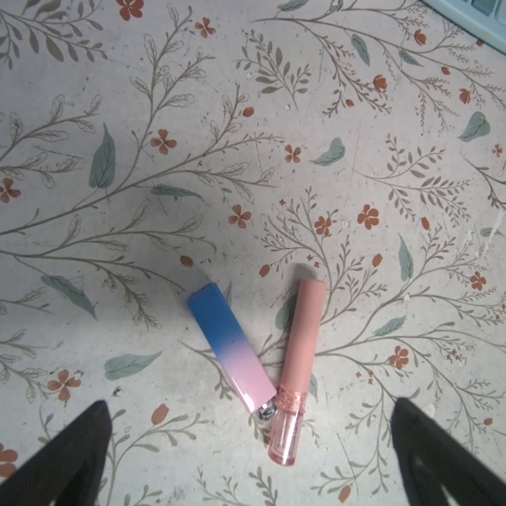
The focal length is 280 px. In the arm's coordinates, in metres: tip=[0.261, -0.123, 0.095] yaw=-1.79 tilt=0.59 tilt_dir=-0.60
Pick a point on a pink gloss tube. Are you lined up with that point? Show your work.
Pink gloss tube: at (286, 424)
Going straight down, the gripper lands at: (222, 361)
Offset right in the picture ~ 0.041 m
Offset up in the picture ~ -0.040 m
Picture right, in the arm's axes = (cos(yaw), sin(yaw)) = (cos(-1.79), sin(-1.79)) = (-0.217, -0.976)
Picture up, in the arm's axes = (-sin(yaw), cos(yaw)) = (0.976, -0.217)
Move = offset right * picture right + offset up * picture up = 0.041 * (-0.217, -0.976) + (-0.040) * (0.976, -0.217) = (-0.048, -0.031) m
New position = tip + move = (0.261, -0.123) + (-0.048, -0.031) = (0.213, -0.154) m
Distance to move = sqrt((-0.048)**2 + (-0.031)**2) = 0.057 m
Lined up (within 0.02 m)? 0.057 >= 0.02, so no
